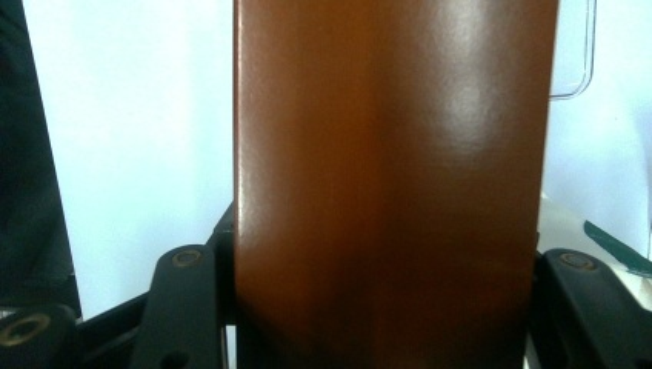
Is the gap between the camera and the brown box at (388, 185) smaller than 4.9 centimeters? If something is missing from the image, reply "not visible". No
